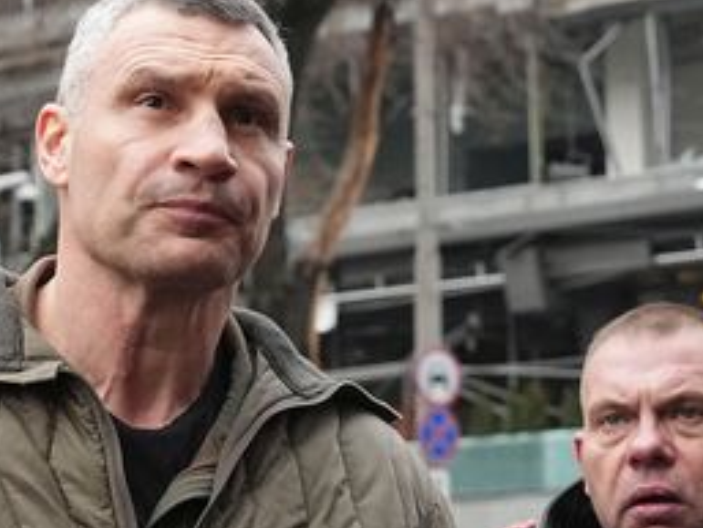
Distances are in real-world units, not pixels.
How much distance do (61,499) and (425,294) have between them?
19220 millimetres

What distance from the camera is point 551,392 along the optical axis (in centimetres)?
2961

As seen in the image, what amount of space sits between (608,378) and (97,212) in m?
1.68

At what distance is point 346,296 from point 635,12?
18.2 ft

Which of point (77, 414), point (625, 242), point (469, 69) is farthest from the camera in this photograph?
point (625, 242)

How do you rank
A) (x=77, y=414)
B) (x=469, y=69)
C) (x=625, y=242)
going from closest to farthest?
1. (x=77, y=414)
2. (x=469, y=69)
3. (x=625, y=242)

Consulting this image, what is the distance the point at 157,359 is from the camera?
2941 mm

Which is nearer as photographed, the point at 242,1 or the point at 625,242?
the point at 242,1

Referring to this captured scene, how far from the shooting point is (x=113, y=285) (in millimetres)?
2930

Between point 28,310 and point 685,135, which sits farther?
point 685,135

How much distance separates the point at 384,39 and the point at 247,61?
1321 cm

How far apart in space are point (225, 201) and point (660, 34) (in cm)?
2771

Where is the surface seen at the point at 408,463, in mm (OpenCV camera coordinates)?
(74, 258, 3034)

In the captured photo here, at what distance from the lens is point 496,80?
28946 millimetres

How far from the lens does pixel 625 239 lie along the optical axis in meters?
29.8

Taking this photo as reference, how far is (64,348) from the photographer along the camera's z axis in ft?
9.63

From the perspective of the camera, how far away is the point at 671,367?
14.2ft

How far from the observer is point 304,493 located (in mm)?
2866

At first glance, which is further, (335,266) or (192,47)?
(335,266)

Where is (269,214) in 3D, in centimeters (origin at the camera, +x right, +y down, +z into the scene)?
(-10, -6, 301)

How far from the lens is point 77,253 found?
117 inches

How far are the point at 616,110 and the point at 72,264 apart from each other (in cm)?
2803

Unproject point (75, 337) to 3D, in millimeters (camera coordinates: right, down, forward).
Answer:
(-346, 92, 2943)
